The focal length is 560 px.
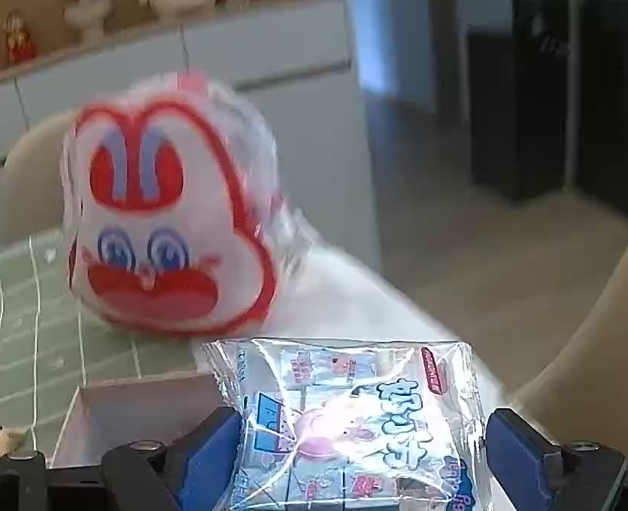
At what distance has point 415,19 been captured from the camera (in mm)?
2813

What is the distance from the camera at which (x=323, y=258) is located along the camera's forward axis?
515 millimetres

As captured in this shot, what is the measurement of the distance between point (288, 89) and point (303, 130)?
0.117 m

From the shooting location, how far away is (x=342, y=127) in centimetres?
147.3

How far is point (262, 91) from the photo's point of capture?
1.361m

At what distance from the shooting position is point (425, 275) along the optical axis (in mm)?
1905

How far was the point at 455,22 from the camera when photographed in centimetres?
278.2

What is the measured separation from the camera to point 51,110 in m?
1.201

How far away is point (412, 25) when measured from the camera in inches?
111.06

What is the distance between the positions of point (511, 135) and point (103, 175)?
78.96 inches

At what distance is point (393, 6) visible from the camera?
2755 mm

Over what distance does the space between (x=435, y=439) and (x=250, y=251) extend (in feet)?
1.015

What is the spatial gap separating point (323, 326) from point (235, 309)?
7.1 centimetres

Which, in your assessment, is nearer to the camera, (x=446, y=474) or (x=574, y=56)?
(x=446, y=474)

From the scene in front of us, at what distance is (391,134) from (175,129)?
279.3 centimetres

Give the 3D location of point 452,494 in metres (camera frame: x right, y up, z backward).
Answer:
(0.030, -0.053, -0.113)

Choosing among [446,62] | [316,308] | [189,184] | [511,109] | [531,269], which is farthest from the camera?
[446,62]

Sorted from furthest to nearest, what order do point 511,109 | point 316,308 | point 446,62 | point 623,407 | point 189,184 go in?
point 446,62, point 511,109, point 623,407, point 316,308, point 189,184

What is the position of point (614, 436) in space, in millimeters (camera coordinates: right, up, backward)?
(352, -212, -569)

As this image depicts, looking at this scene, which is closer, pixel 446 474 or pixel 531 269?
pixel 446 474

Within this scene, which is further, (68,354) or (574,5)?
(574,5)

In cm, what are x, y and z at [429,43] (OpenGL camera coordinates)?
(61.4, 117.0, -287.9)

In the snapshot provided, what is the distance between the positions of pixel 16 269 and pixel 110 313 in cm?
21.6
